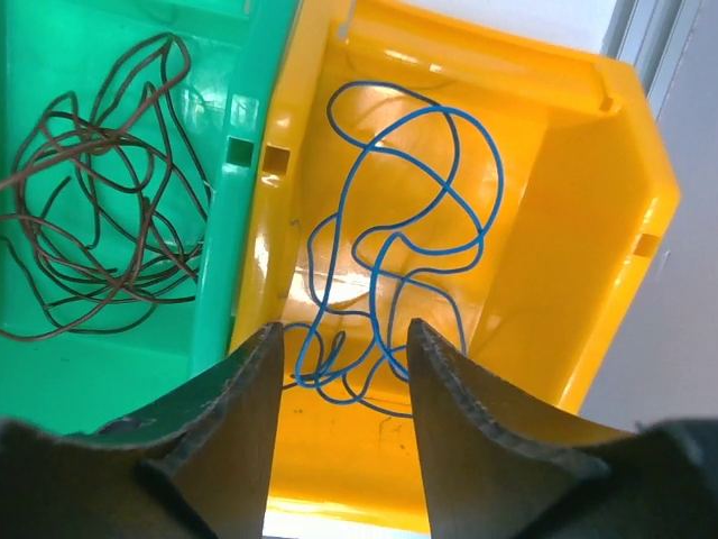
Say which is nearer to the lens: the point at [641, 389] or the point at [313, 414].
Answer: point at [313, 414]
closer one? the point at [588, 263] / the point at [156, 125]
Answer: point at [588, 263]
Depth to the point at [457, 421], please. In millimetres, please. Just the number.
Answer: 78
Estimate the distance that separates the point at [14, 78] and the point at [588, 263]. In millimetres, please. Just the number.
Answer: 224
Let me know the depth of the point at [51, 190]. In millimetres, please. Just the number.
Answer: 198
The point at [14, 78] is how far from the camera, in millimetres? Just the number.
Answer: 183
